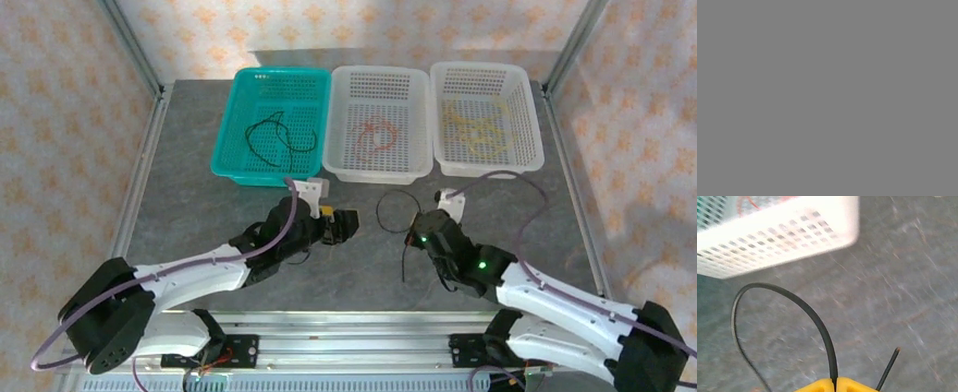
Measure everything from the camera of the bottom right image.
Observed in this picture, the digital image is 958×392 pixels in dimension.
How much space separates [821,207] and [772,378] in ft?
0.54

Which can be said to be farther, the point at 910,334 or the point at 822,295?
the point at 822,295

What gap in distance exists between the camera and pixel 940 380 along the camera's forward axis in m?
0.17

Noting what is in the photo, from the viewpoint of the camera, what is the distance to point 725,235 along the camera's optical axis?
175 mm

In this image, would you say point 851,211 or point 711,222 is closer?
point 851,211

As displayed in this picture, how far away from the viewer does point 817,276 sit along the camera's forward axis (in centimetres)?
25.9

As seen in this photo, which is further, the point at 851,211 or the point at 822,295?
the point at 822,295

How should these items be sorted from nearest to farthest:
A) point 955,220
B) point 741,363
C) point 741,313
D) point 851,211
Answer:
point 851,211
point 955,220
point 741,363
point 741,313

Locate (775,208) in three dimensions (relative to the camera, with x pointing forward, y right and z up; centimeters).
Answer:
(16.1, -3.5, 5.8)

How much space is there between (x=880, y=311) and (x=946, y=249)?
8.6 cm

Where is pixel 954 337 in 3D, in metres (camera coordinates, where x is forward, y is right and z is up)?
(0.182, 0.102, -0.035)

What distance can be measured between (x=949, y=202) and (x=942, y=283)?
0.304 feet

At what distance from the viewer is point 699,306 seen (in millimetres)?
312

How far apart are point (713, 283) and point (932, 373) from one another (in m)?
0.29

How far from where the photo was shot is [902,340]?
196mm

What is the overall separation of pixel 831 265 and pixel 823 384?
188 millimetres

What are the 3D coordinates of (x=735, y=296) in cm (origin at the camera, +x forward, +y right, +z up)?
(28.7, -11.2, -0.4)

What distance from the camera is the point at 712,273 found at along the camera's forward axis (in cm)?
28.1

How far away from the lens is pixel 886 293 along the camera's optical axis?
0.723ft

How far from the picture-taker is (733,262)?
255 mm

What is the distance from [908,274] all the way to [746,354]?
18.8cm

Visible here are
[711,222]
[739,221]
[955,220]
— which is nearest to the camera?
[739,221]

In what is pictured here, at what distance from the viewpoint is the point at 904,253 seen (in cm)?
23.0
